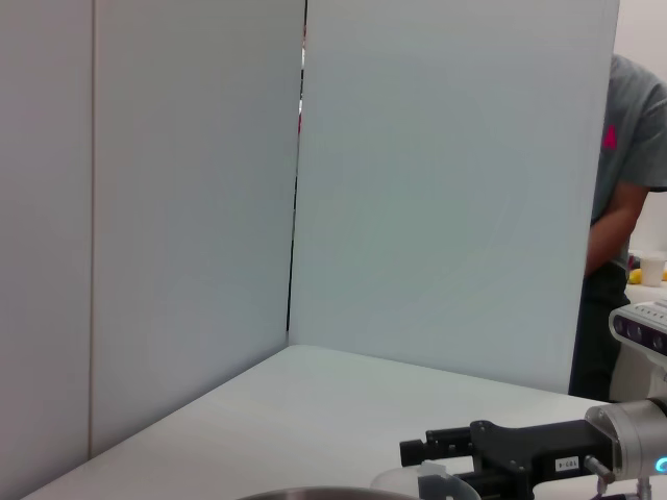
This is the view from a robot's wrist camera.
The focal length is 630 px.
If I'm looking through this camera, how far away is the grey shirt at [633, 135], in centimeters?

That's 138.6 cm.

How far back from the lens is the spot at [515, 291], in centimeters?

I'd say 83.1 cm.

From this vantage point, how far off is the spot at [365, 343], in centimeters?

About 92.1 cm from the camera.

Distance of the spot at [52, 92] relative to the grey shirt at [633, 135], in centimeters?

Straight line: 125.2 cm.

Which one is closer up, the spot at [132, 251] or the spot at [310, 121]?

It looks like the spot at [132, 251] is nearer.

